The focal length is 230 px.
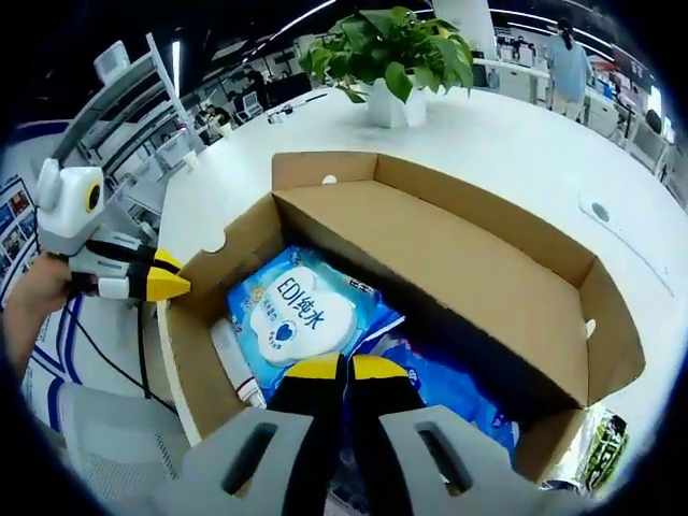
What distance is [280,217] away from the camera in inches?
8.81

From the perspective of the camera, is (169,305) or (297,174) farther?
(297,174)

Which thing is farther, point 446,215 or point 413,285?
point 446,215

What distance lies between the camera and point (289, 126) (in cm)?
71.4

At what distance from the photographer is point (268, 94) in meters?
2.20

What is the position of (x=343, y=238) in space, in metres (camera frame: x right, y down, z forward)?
(-0.001, -0.010, 0.143)

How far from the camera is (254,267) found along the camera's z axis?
230 mm

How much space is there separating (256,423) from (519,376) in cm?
11.5

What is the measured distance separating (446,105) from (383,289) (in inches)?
25.20

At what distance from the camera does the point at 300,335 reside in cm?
14.1

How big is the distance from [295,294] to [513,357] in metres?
0.15

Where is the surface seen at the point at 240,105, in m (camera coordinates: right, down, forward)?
(-2.259, -3.193, 3.729)

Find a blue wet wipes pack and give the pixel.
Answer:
[269,296]

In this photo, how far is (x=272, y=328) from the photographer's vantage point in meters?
0.16

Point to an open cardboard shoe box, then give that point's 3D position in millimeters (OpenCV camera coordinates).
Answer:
(204, 376), at (-111, 97, 134)

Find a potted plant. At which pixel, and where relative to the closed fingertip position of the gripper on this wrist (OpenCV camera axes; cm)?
(391, 65), offset (6.6, -36.9, 14.5)

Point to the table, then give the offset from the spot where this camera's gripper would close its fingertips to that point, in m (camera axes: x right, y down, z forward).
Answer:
[506,140], offset (0.316, -0.286, 0.201)

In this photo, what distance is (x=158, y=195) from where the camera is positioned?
0.77 metres

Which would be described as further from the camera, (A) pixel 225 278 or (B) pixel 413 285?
(A) pixel 225 278

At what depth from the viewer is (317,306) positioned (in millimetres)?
152

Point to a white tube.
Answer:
(229,353)

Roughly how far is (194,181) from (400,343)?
898 millimetres
